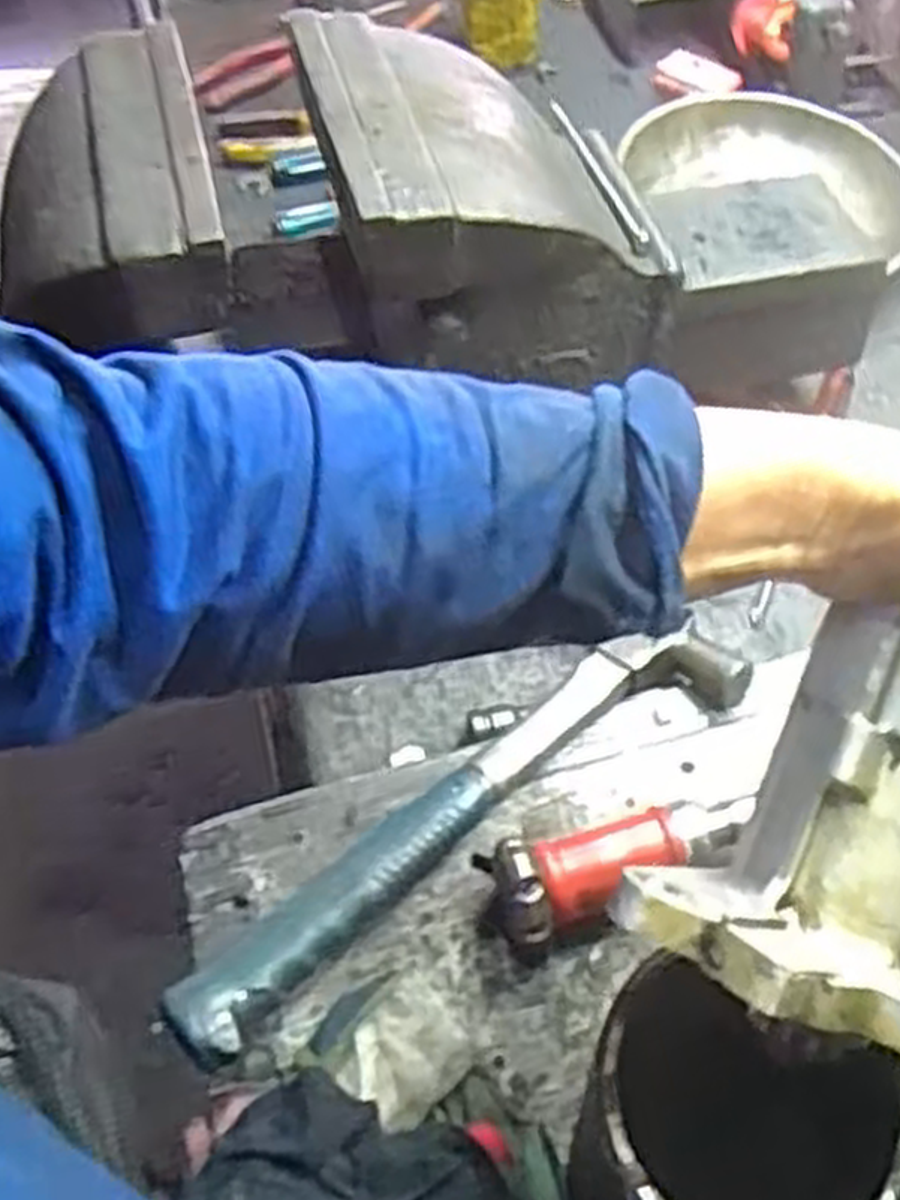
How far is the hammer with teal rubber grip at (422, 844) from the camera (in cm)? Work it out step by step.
Endpoints: (167, 1031), (711, 643)
Physical size: about 33.4 cm
Size in pixels = sqrt((711 - 167)^2 + (1031 - 643)^2) = 668 px
Focal length: about 1200 px
Depth = focal length * physical size / size in pixels = 1200 * 33.4 / 668 = 60.0 cm
